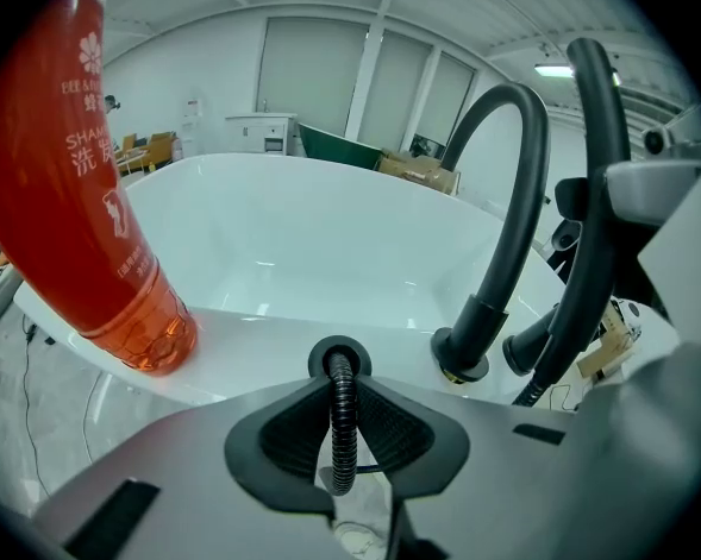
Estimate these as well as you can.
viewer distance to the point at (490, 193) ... 305 centimetres.
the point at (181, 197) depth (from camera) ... 43 centimetres.
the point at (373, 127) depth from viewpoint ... 245 centimetres.
